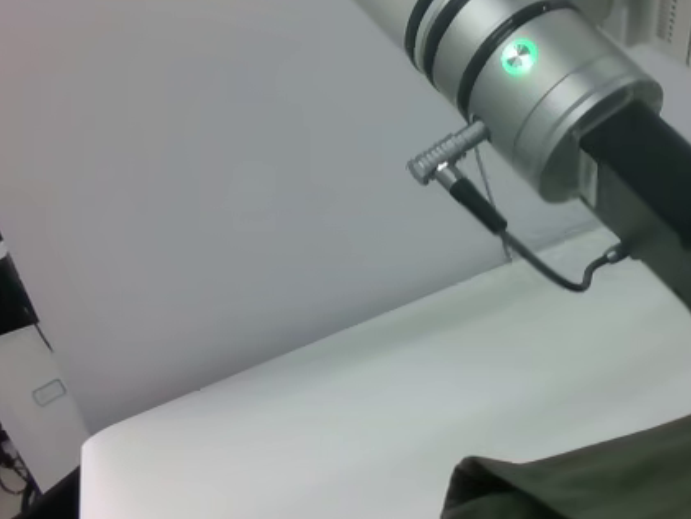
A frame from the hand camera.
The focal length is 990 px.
the point at (404, 201) range from camera: 89.4 centimetres
the point at (40, 482) range from camera: 174.6 centimetres
the point at (230, 291) range from camera: 87.1 centimetres
the point at (25, 186) range from camera: 83.0 centimetres
the point at (312, 197) range from camera: 87.6 centimetres
